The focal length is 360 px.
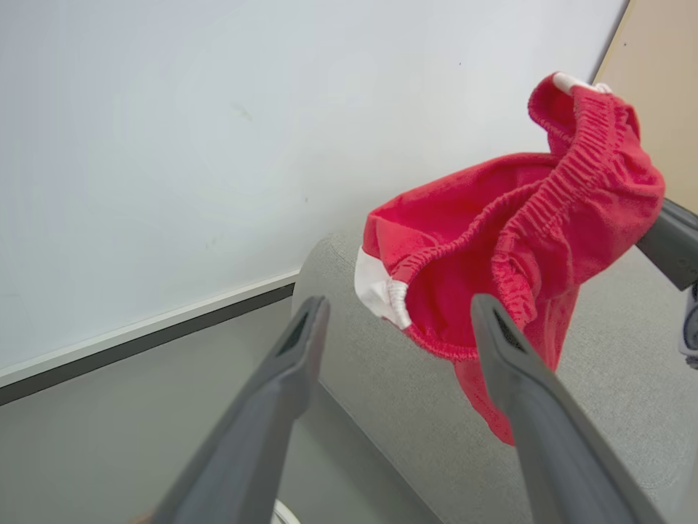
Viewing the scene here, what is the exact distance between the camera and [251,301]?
0.842 meters

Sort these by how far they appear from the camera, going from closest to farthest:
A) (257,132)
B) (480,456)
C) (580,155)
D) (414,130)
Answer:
(580,155) < (480,456) < (257,132) < (414,130)

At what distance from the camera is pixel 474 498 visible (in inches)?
14.62

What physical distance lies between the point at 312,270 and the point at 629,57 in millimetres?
1433

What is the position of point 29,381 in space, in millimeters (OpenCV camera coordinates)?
(-522, 196, 613)

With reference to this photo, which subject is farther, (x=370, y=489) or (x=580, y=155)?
(x=370, y=489)

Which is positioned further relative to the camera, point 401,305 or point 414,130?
point 414,130

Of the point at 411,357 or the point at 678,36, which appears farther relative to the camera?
the point at 678,36

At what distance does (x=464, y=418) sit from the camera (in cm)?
36.7

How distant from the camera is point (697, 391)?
36.4cm

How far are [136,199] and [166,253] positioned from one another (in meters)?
0.114

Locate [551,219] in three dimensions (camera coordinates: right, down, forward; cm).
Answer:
(8.7, -1.9, 14.3)

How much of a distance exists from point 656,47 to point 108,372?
1.817 m

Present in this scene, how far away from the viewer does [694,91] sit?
95.4 centimetres

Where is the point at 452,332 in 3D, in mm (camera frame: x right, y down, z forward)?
(50, 33, 163)

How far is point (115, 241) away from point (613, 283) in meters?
0.775

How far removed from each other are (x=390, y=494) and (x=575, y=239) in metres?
0.576

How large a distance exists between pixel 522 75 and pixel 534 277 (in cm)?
117.1

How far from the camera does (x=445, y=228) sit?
186mm

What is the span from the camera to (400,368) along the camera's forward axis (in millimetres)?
423

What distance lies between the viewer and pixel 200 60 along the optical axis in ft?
1.769

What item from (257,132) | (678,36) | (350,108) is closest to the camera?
(257,132)

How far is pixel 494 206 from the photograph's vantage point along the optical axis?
0.516 ft
